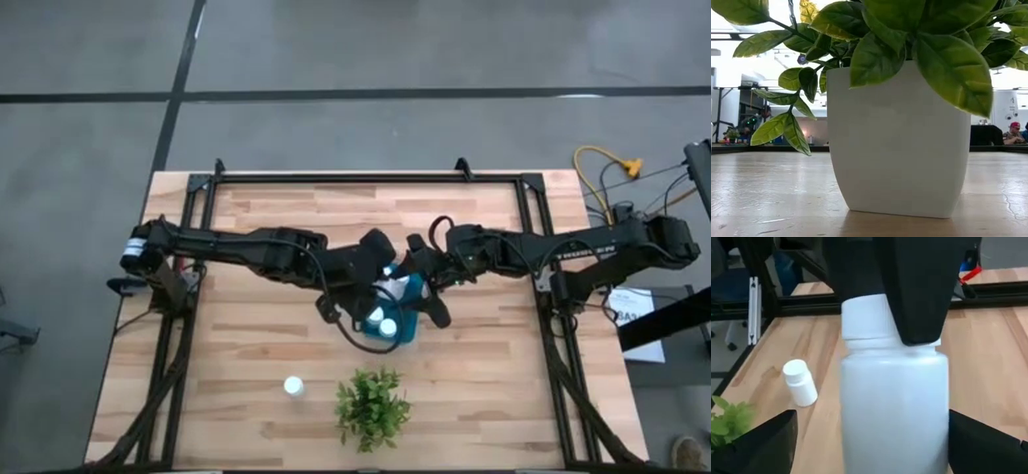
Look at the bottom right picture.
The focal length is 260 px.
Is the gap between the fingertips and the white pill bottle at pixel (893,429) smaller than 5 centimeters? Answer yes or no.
Yes

